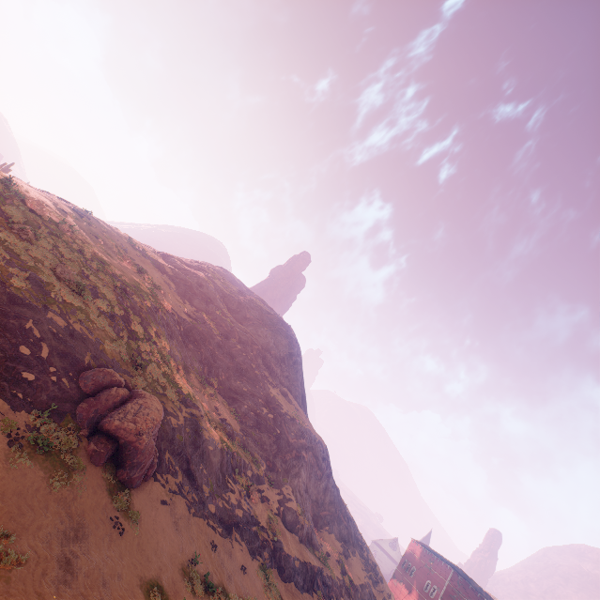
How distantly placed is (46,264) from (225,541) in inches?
738

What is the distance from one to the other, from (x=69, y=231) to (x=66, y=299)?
7.84m

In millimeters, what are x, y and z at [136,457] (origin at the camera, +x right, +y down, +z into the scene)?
(-7397, 7134, 13518)

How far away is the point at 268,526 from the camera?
2194 centimetres

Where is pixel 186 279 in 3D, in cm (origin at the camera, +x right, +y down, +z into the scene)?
(-1576, -278, 4138)

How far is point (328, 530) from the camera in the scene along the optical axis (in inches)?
1364

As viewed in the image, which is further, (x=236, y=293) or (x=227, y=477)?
(x=236, y=293)

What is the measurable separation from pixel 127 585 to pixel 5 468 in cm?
543

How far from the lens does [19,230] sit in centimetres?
1653

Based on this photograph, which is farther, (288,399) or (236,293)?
(236,293)

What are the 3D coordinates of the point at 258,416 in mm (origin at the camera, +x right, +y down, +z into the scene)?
(-4512, 12561, 32264)

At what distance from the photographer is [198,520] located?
16338 mm

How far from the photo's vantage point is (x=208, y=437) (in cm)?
2102

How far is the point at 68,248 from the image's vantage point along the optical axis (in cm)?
1960

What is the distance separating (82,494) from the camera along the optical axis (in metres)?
11.1

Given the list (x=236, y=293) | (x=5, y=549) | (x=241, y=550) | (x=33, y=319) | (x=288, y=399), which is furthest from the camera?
(x=236, y=293)

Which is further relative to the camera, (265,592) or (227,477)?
(227,477)

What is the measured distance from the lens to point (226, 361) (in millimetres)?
35248

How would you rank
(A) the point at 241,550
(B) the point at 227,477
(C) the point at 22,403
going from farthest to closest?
(B) the point at 227,477, (A) the point at 241,550, (C) the point at 22,403

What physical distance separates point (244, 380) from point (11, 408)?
25.5 m

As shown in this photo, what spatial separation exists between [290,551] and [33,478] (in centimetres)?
1954

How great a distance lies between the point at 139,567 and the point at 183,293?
3092 cm

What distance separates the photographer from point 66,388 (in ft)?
43.4
